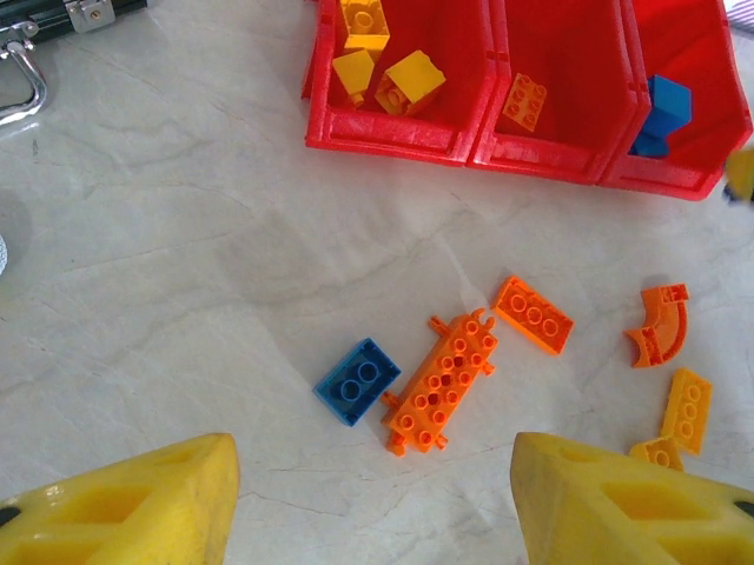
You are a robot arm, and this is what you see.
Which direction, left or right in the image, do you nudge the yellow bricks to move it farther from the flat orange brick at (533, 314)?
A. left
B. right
A
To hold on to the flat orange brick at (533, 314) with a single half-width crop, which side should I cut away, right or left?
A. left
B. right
A
